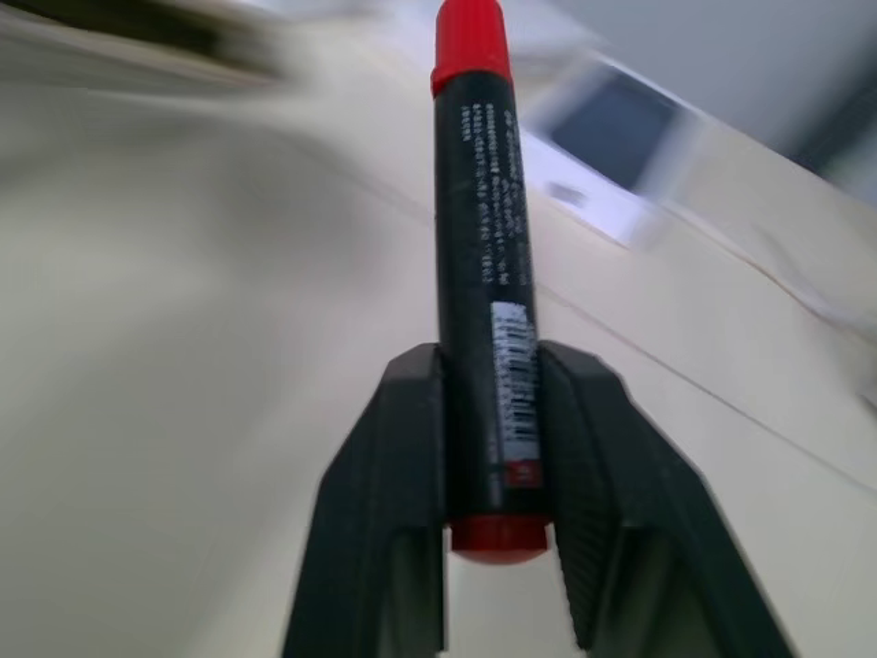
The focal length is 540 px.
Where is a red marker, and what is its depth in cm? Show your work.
Pixel: (478, 274)
Edge pixels: (437, 283), (532, 279)
Span in the image = sqrt((532 - 437)**2 + (283 - 279)**2) = 95 px
Physical span ~ 1.6 cm
Depth = focal length * physical span / span in the image = 540 * 1.6 / 95 = 9.1 cm
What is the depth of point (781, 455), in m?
0.236
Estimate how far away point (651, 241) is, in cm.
32.1
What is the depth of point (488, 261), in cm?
9.2
